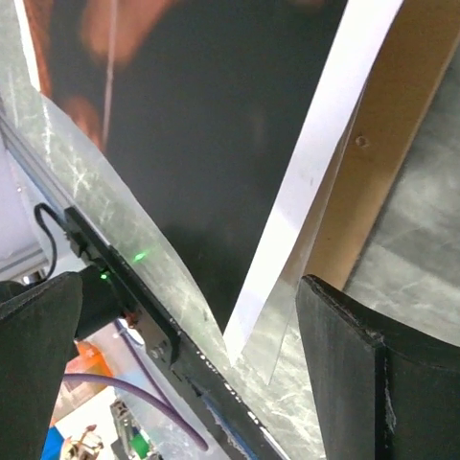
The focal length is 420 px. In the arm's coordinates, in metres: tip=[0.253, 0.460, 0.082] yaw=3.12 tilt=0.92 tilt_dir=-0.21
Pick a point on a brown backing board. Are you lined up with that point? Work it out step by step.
Brown backing board: at (425, 35)
Where the gripper would land, going straight down: (301, 216)
Error right in the image ≈ 0.024 m
Error up in the image ≈ 0.079 m
Image right, in the arm's axes = (cos(yaw), sin(yaw)) = (cos(3.12), sin(3.12)) = (-1.000, 0.022)
Image up, in the arm's axes = (-sin(yaw), cos(yaw)) = (-0.022, -1.000)
Move = error right × image right + error up × image up = 0.024 × (-1.000, 0.022) + 0.079 × (-0.022, -1.000) = (-0.026, -0.078) m
Goal = tip + move = (0.253, 0.460) + (-0.026, -0.078) = (0.227, 0.382) m
Length of the move = √((-0.026)² + (-0.078)²) = 0.082 m
Lined up (within 0.02 m)? 0.082 ≥ 0.02, so no
